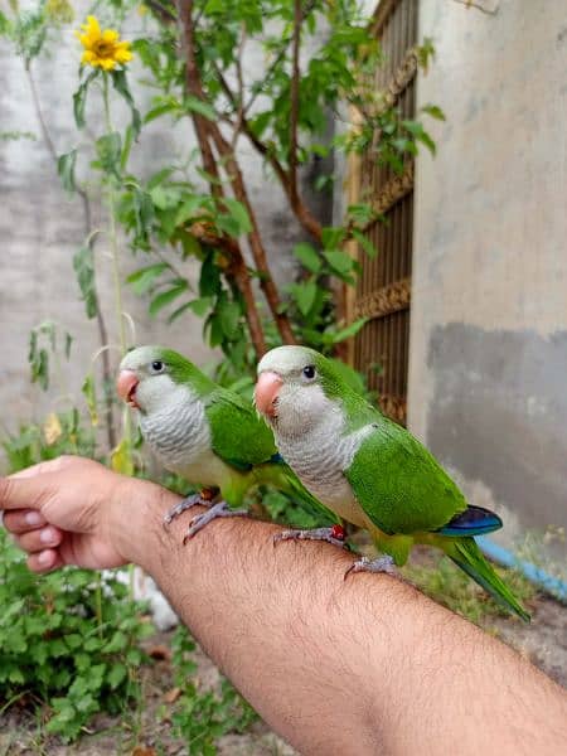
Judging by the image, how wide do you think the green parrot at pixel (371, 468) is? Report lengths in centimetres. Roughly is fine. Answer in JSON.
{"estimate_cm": 9}
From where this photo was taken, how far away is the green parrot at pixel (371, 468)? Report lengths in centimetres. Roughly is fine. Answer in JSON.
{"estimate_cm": 55}
